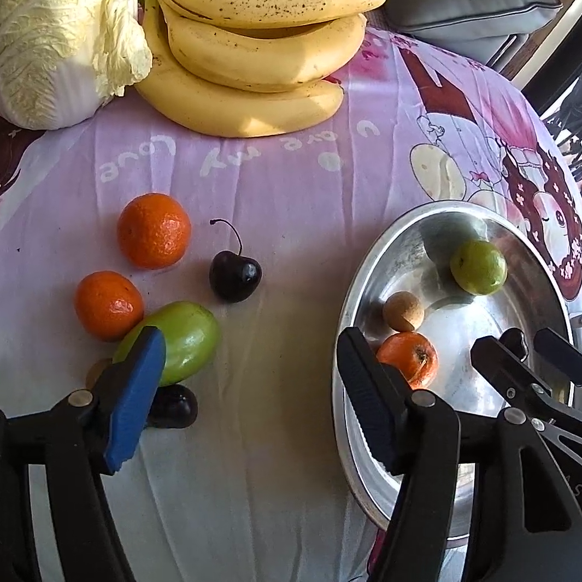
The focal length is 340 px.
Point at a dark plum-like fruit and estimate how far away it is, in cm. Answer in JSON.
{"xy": [175, 406], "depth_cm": 14.4}
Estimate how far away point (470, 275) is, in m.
0.189
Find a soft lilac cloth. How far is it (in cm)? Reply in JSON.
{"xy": [278, 177], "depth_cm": 21.7}
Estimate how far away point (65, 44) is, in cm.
12.9
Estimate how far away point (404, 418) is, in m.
0.069
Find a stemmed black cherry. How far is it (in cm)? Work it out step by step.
Location: (235, 275)
Endpoints: (212, 260), (257, 261)
Span in the image = √((257 - 212)² + (261 - 260)²) = 45 px
True span ≈ 2.4 cm
Distance from the camera = focal length × true span / span in the image = 340 × 2.4 / 45 = 18.1 cm
